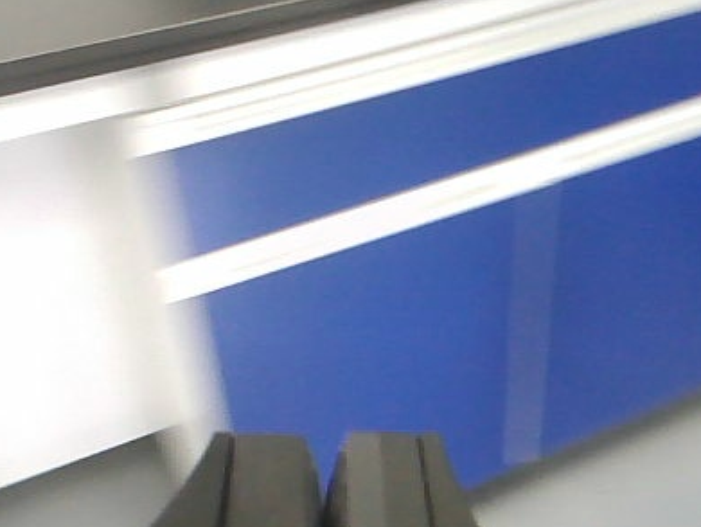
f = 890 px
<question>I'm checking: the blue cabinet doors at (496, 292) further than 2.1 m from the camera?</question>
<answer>no</answer>
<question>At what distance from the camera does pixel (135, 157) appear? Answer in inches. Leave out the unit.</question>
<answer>26.4</answer>
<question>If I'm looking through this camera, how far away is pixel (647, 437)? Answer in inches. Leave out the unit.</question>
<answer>51.0</answer>
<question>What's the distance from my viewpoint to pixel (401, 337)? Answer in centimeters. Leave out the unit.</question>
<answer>87.5</answer>
